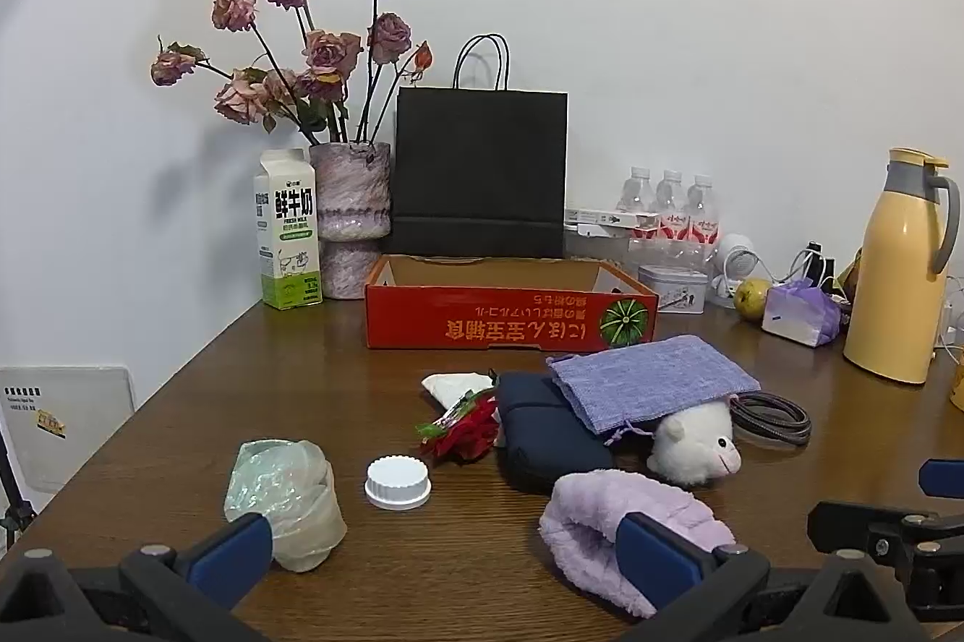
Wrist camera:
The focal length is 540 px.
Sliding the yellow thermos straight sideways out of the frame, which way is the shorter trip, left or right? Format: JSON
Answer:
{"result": "right"}
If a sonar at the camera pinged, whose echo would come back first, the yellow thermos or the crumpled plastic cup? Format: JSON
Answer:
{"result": "the crumpled plastic cup"}
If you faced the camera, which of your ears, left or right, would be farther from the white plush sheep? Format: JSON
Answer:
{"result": "right"}
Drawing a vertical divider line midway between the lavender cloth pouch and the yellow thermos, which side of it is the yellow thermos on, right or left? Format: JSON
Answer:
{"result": "right"}
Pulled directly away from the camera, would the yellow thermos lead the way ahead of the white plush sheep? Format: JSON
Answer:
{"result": "yes"}
